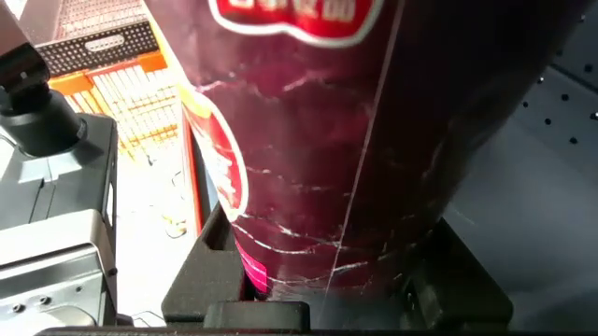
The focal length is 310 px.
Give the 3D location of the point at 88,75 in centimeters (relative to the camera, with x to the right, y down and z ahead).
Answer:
(-45.5, -19.8, 65.9)

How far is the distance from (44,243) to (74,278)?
0.054 meters

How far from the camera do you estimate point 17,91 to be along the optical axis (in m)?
0.362

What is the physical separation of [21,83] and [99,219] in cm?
18.5

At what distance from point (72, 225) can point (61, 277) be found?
0.060 meters

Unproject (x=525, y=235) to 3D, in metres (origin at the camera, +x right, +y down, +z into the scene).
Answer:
(0.168, 0.051, 0.226)

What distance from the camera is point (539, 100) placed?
0.259 meters

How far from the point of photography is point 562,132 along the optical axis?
0.246m

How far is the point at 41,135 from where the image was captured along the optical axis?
41.1cm

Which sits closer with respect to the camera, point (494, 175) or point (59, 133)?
point (494, 175)

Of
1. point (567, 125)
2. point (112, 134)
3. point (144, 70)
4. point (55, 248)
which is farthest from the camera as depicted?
point (144, 70)

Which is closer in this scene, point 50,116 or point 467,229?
point 467,229

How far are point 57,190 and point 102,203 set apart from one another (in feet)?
0.213

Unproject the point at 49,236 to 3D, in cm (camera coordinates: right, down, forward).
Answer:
(-29.6, 8.3, 36.0)

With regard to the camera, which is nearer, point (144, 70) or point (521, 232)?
point (521, 232)

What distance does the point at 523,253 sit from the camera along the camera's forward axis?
217 millimetres

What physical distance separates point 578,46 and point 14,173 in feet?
2.099

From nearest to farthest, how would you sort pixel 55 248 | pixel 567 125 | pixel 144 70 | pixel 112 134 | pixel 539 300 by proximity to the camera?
pixel 539 300 < pixel 567 125 < pixel 55 248 < pixel 112 134 < pixel 144 70

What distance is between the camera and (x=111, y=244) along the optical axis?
39.6 centimetres

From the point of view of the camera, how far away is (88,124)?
479mm

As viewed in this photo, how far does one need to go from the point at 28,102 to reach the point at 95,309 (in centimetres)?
27.2

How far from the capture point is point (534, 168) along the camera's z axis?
0.865 feet

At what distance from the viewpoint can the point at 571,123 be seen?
237 mm
